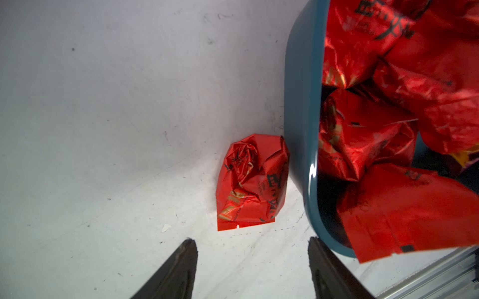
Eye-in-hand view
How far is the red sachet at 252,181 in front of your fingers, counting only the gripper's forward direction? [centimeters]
2.6
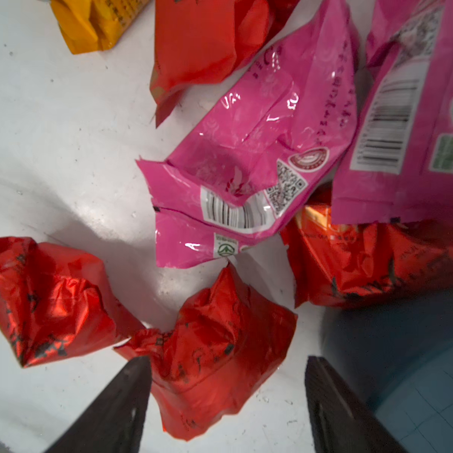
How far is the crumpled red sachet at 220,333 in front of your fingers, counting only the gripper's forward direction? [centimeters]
1.5
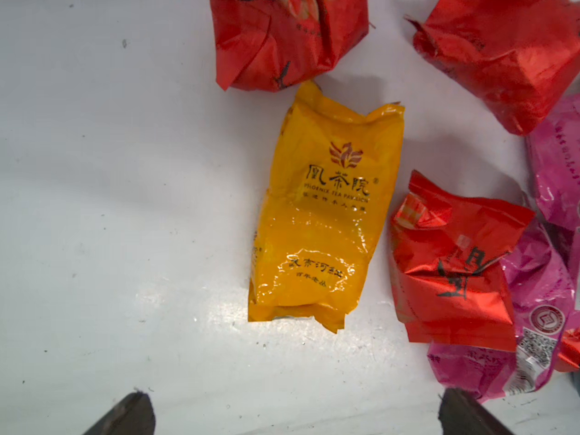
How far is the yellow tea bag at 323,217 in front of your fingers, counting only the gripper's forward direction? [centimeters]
6.2
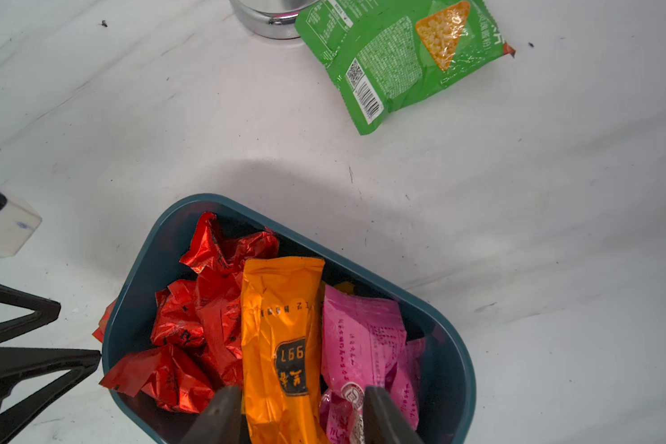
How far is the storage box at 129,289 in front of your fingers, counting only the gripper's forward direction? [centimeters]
12.0
